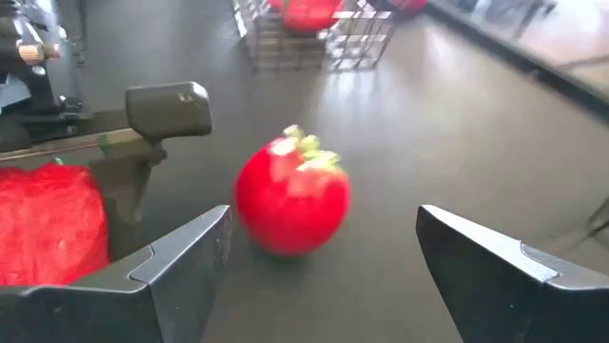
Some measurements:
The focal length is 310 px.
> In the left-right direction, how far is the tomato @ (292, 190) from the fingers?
Looks like 1.6cm left.
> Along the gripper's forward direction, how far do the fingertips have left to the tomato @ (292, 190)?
Approximately 4.2cm.
